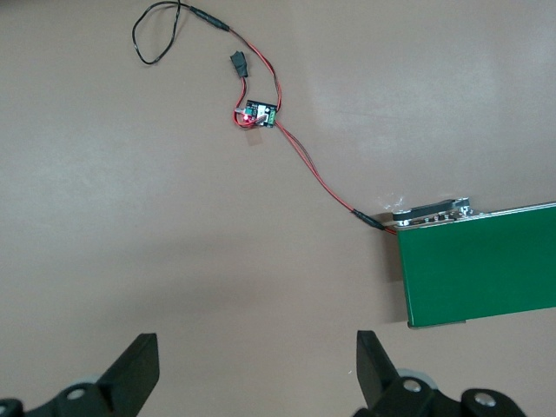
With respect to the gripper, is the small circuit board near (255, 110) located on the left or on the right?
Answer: Left
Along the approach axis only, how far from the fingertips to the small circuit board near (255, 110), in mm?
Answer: 382 millimeters
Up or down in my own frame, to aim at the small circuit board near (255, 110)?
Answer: Up
